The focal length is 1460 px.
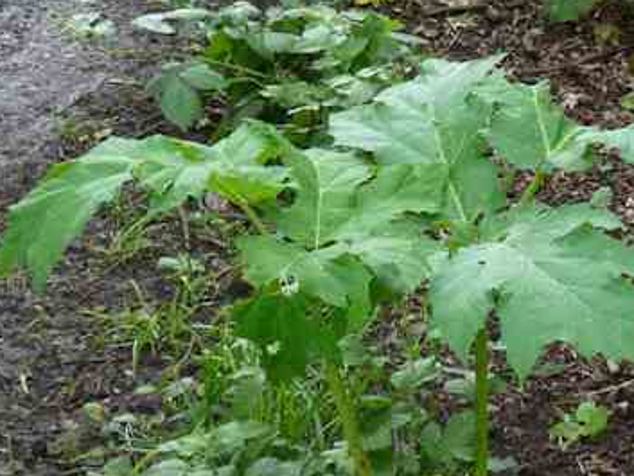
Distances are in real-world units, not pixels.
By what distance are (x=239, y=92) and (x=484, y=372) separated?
90.2 inches

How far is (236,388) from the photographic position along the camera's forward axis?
2900mm

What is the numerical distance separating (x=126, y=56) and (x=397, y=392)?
2070 millimetres

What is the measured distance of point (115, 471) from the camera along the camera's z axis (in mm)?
2888

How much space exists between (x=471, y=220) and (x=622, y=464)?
41.0 inches

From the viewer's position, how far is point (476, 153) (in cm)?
215

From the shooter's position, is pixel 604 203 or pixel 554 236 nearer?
pixel 554 236

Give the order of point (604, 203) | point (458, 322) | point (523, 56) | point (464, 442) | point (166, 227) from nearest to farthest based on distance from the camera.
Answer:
1. point (458, 322)
2. point (464, 442)
3. point (604, 203)
4. point (166, 227)
5. point (523, 56)

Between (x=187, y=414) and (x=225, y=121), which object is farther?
(x=225, y=121)

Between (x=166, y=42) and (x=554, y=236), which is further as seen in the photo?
(x=166, y=42)

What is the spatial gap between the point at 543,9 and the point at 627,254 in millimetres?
2953

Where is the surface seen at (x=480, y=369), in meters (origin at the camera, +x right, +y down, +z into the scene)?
(0.24, 0.19, 2.12)

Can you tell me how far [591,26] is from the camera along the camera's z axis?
4699mm

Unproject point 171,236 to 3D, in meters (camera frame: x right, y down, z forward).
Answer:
(-0.37, 0.00, 3.79)

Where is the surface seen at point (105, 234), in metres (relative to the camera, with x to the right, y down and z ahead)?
(-0.55, -0.01, 3.82)

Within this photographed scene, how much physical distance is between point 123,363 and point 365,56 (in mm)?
1297

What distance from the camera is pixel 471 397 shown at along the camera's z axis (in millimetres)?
2925

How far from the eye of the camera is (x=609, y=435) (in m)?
2.99

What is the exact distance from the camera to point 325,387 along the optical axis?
3016 mm

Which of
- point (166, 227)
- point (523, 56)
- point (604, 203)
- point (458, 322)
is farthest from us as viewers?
point (523, 56)

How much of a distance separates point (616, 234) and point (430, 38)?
4.25ft

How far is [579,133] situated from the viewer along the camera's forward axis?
2150 millimetres

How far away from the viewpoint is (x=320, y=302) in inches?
86.9
